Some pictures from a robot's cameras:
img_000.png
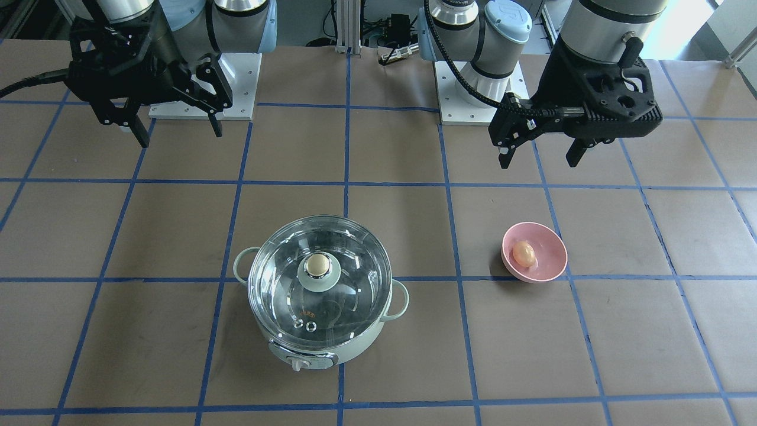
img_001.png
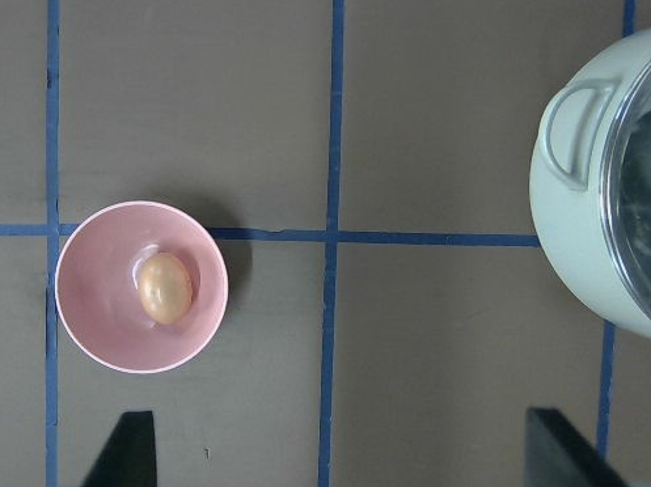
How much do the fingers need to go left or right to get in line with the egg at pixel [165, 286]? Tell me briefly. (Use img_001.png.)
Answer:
About 4.5 inches left.
